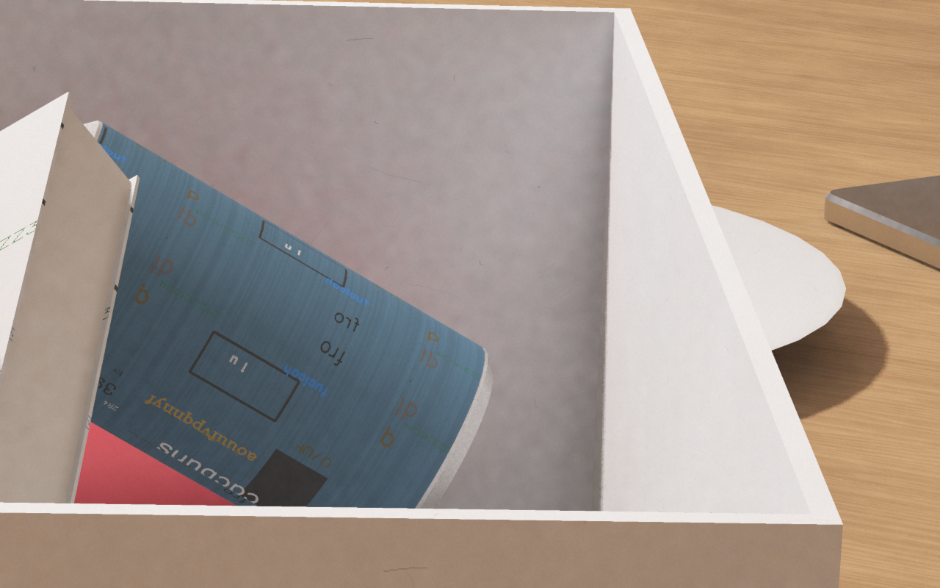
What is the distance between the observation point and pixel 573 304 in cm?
102.2

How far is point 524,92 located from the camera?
1003 millimetres

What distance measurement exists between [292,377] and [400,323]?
0.034 metres

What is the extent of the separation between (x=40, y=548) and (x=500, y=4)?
118.7 centimetres

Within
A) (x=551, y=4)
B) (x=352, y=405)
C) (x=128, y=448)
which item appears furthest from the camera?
(x=551, y=4)

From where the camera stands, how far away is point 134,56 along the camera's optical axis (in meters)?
0.995

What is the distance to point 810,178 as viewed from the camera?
1.490m

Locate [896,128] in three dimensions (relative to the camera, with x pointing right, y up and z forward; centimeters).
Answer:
(18.5, 7.2, 157.4)

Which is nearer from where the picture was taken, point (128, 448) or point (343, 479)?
point (343, 479)

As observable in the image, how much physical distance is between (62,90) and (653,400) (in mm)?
212

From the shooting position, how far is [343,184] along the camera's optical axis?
1.009 meters

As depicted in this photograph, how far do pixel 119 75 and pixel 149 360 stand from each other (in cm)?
13.9

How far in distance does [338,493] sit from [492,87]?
0.157 metres

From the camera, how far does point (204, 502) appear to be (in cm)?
95.1

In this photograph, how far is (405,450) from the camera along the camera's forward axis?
89.1 cm

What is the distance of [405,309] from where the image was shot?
911 millimetres

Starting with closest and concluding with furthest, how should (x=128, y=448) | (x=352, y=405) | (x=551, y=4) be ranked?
(x=352, y=405), (x=128, y=448), (x=551, y=4)

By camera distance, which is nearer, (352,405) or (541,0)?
(352,405)

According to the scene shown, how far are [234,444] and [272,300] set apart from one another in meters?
0.036

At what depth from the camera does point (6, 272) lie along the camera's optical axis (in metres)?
0.772

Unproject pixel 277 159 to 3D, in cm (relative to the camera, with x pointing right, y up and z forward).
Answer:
(-5.3, 3.7, 100.6)

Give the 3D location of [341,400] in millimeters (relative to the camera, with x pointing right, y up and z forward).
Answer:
(-31, -26, 888)

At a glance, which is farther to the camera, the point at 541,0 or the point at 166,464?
the point at 541,0
